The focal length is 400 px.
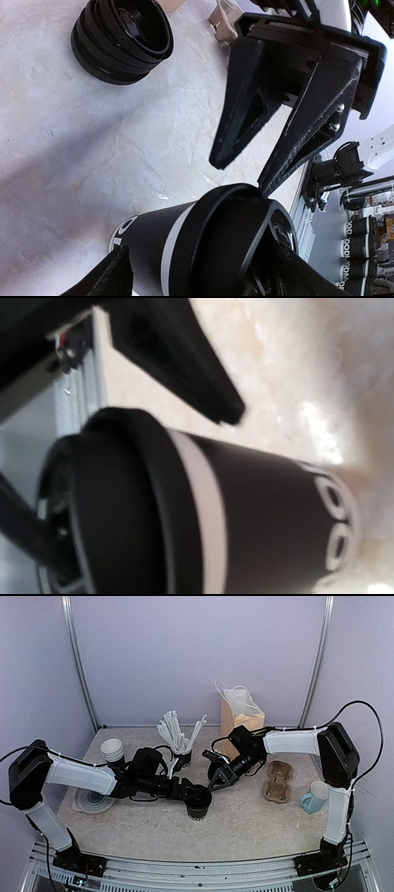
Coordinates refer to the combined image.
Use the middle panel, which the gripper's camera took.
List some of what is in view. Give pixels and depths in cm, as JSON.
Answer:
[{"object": "cup", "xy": [267, 513], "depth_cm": 12.0}]

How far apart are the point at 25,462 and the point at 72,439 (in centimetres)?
57.5

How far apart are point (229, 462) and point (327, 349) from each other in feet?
0.35

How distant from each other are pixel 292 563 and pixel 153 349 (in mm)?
99

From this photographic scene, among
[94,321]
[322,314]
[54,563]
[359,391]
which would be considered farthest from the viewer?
[94,321]

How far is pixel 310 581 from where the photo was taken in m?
0.14

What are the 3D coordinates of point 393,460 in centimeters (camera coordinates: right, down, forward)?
(8.5, 0.7, 16.1)

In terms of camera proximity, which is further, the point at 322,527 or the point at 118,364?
the point at 118,364

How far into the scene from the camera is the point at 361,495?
0.564ft

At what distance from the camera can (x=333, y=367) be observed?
0.19 m

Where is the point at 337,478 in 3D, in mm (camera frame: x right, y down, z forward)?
(65, 15, 177)

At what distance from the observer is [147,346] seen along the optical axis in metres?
0.16

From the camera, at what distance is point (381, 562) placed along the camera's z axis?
16.0 centimetres

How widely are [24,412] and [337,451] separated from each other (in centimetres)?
60.9

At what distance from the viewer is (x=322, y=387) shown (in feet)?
0.64

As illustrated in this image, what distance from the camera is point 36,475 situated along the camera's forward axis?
22.16 inches

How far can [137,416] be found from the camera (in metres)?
0.11
